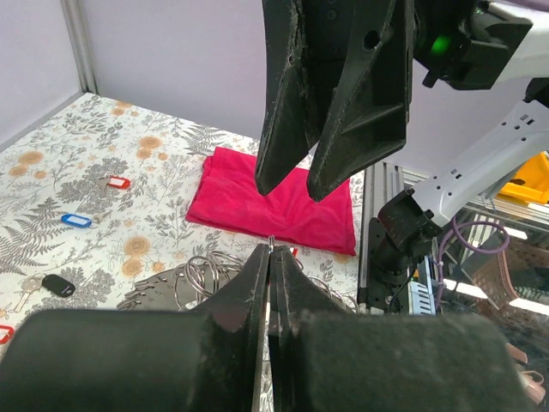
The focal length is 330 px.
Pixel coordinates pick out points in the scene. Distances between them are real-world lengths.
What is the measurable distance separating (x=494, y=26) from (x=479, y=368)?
12.04 inches

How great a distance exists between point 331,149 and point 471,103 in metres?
0.695

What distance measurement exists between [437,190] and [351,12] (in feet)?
1.188

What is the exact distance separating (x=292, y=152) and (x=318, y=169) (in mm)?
46

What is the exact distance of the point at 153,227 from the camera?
57.0 cm

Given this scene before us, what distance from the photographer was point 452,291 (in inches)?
23.44

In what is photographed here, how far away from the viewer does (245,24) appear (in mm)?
679

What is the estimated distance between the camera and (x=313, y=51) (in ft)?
0.655

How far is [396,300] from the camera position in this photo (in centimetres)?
54.8

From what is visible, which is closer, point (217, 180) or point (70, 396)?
point (70, 396)

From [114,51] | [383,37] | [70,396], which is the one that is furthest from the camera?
[114,51]

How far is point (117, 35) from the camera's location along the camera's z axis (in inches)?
29.57

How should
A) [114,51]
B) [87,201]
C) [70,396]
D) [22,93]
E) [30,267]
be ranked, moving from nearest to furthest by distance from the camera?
[70,396], [30,267], [87,201], [22,93], [114,51]

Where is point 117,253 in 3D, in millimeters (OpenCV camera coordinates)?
(-250, 68, 524)

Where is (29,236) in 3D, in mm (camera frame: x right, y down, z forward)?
(-387, 41, 516)

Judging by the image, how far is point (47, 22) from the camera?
69.0cm

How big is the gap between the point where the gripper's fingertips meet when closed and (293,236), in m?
0.450

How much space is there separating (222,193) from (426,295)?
40.7cm

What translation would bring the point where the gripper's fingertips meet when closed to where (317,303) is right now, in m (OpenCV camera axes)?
(0.014, 0.004, -0.067)

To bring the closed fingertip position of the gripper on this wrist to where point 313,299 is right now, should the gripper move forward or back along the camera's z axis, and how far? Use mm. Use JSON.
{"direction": "back", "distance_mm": 64}

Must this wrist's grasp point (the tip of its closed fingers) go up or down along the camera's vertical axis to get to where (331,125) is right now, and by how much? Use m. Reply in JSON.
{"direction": "up", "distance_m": 0.059}

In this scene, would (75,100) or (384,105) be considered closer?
(384,105)

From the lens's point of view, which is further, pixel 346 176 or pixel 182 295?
pixel 182 295

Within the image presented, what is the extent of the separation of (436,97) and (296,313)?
763 millimetres

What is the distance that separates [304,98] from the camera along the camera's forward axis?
200 mm

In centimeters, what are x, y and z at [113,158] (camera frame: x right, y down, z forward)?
(-33.0, -10.5, 67.1)

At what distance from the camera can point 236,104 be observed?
0.805m
